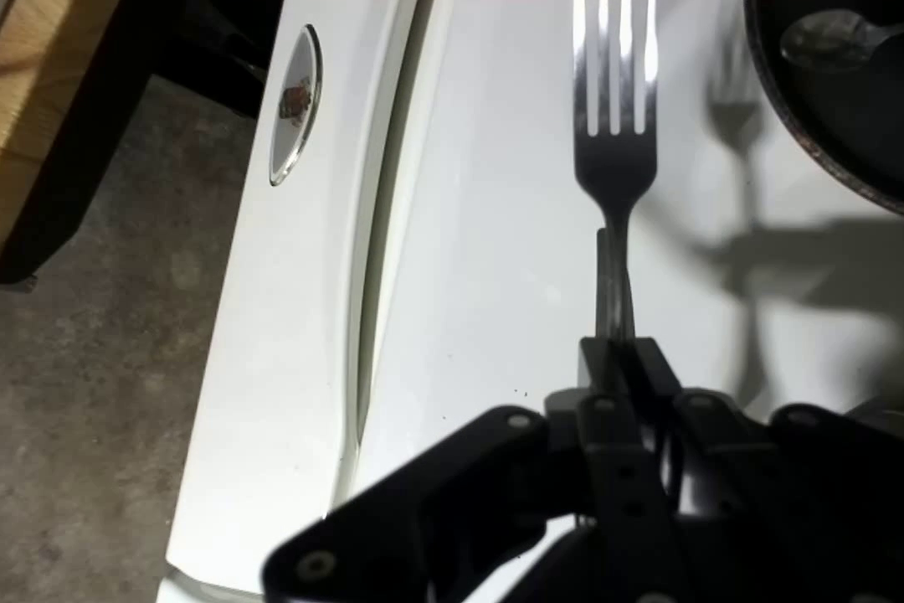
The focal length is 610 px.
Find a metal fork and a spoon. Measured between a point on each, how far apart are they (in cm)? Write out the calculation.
Metal fork: at (613, 145), depth ≈ 17.2 cm
Spoon: at (832, 38), depth ≈ 27.6 cm
Difference in the image plane ≈ 13.8 cm
Depth difference = 27.6 - 17.2 = 10.4 cm
Total distance = √(difference in the image plane² + depth difference²) = √(13.8² + 10.4²) = 17.3 cm
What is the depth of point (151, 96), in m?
1.30
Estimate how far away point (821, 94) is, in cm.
27.6
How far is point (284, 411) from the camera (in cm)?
32.6
